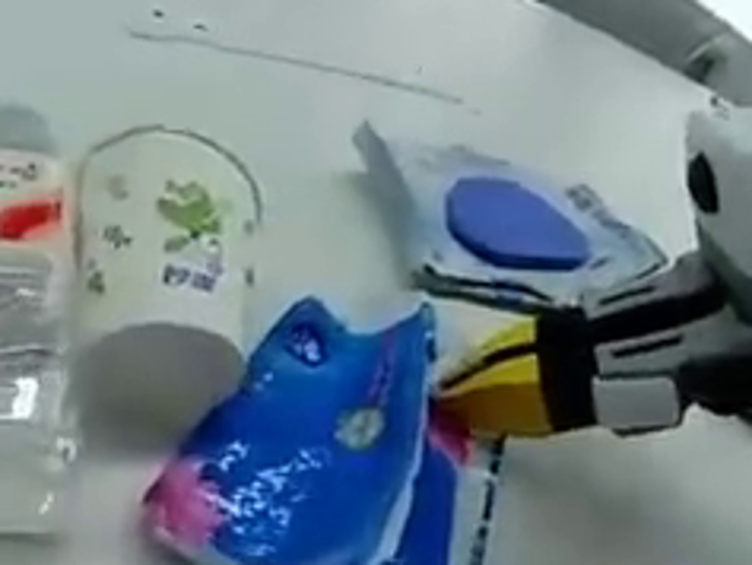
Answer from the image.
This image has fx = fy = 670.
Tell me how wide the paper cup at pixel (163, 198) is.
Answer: 5.3 centimetres
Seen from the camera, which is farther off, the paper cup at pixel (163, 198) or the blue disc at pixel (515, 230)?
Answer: the blue disc
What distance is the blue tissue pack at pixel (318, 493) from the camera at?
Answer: 20.6 centimetres
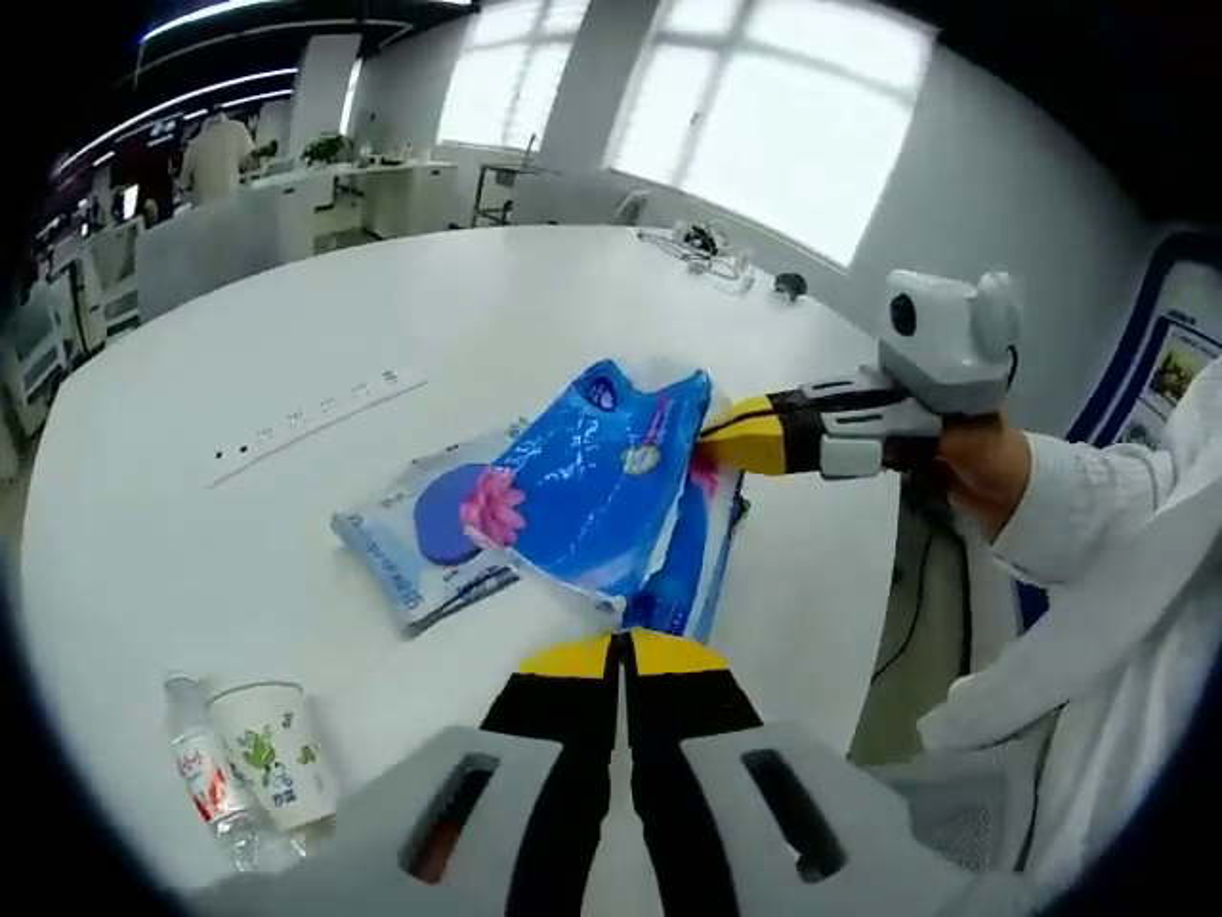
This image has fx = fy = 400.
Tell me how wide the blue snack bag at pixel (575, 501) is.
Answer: 7.1 centimetres
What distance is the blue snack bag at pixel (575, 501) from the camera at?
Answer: 16.0 centimetres
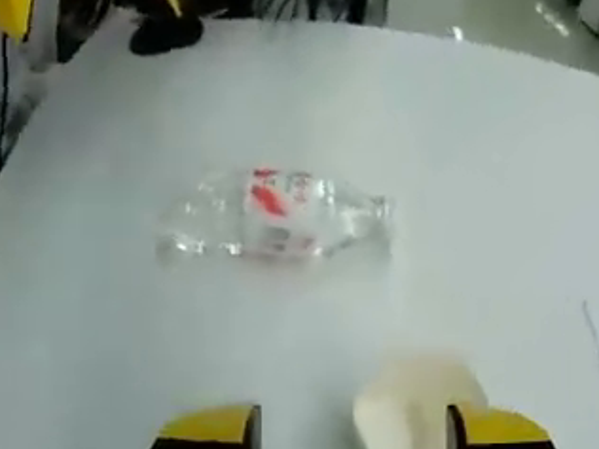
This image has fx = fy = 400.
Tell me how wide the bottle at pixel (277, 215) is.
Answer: 6.2 centimetres
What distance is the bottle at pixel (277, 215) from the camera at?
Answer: 26.0 centimetres
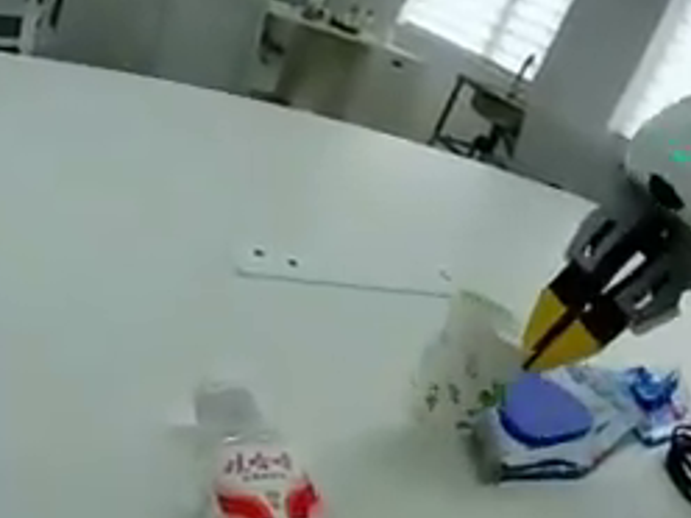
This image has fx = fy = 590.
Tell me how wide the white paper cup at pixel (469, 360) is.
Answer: 5.4 centimetres
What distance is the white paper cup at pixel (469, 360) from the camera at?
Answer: 35.2 centimetres
